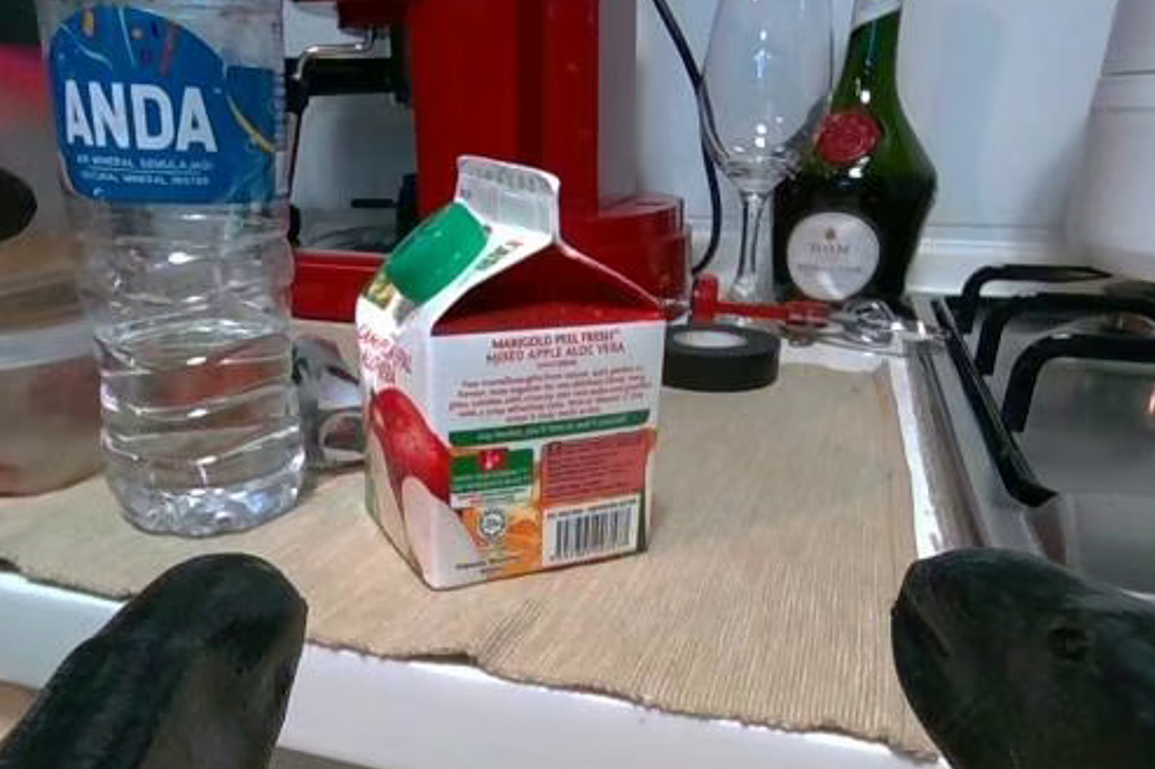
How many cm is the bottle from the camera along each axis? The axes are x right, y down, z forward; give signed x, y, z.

(-8.7, -11.5, 23.2)

